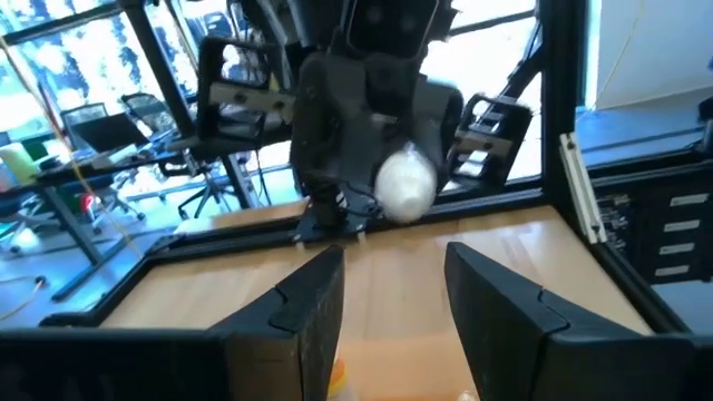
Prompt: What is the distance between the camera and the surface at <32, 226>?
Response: 3587 millimeters

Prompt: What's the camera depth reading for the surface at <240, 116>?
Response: 203 millimeters

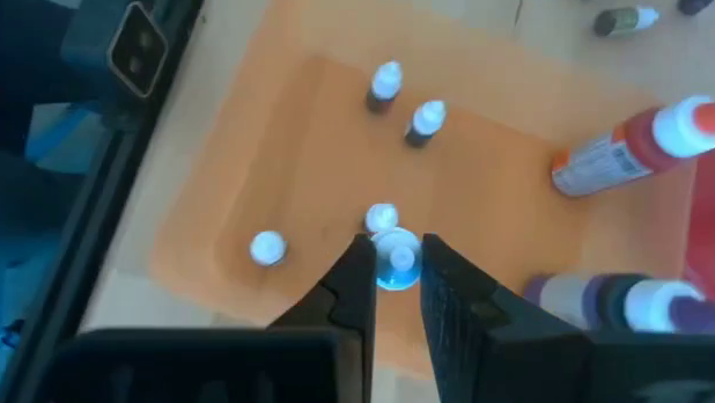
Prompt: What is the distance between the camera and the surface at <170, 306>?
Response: 221 millimeters

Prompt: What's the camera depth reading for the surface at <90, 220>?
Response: 219 millimeters

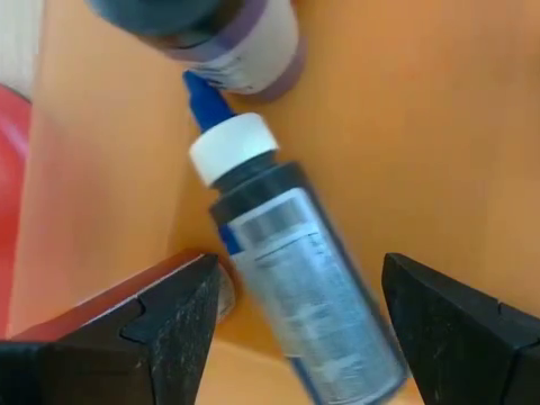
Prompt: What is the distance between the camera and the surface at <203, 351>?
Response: 88 millimeters

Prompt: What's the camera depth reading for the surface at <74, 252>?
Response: 148 millimeters

